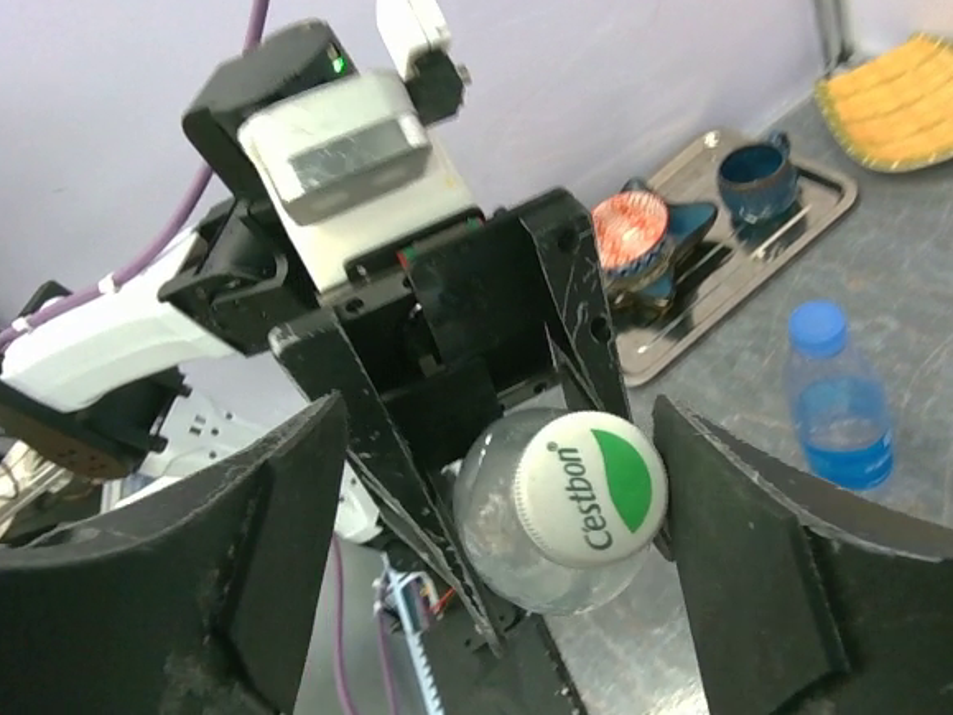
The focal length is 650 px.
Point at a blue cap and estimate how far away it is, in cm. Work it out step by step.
Location: (820, 325)
Edges: (818, 300), (818, 358)
Apparent span = 358 - 300 = 58 px
Real span ≈ 3.6 cm
Depth = focal length * real span / apparent span = 650 * 3.6 / 58 = 40.3 cm
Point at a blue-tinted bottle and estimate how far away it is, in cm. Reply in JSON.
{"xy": [840, 402], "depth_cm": 41.7}
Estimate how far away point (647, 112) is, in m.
0.833
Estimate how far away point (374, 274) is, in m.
0.217
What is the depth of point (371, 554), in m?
0.734
